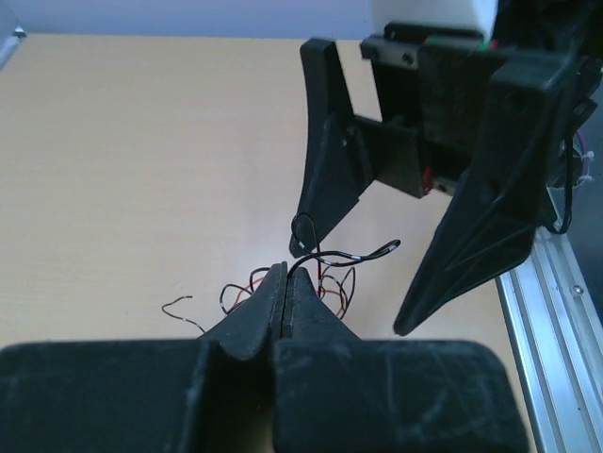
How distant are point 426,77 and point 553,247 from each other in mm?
346

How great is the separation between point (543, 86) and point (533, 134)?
0.017 metres

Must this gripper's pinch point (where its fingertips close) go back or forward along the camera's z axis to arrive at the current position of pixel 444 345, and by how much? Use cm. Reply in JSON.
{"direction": "back", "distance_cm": 11.6}

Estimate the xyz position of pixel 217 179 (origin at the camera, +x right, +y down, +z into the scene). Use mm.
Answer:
(-110, -66, 466)

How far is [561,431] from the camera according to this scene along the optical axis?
0.317m

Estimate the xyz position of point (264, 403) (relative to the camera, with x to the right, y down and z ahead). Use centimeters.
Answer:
(-0.7, 2.8, 6.0)

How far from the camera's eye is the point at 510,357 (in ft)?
1.160

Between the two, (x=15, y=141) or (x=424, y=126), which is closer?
(x=424, y=126)

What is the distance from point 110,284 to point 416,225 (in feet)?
1.141

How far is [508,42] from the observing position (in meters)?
0.145

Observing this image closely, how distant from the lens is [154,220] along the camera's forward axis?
433 mm

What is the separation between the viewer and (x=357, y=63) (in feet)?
1.927

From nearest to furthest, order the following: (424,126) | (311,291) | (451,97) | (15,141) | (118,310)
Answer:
(311,291)
(451,97)
(424,126)
(118,310)
(15,141)

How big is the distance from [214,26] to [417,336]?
0.599 m

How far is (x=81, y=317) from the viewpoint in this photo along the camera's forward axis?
37.2 cm

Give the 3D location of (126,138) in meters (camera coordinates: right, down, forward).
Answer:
(-0.244, -0.128, 0.503)

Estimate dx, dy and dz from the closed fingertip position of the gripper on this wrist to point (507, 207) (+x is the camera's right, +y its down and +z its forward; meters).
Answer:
(0.091, -0.027, 0.004)

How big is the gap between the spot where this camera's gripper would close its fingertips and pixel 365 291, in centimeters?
25.5

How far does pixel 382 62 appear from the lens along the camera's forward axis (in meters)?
0.187

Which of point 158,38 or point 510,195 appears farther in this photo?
point 158,38

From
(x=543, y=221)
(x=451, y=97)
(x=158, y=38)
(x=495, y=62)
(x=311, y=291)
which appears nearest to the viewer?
(x=311, y=291)

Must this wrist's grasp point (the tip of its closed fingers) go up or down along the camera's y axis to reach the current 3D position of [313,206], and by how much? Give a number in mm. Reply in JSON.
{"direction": "up", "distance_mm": 32}

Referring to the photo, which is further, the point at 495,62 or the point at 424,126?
the point at 424,126

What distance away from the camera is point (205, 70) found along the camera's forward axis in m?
0.580

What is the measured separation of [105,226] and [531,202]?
0.428 meters

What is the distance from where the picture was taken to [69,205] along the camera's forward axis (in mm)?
444

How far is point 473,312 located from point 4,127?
0.652m
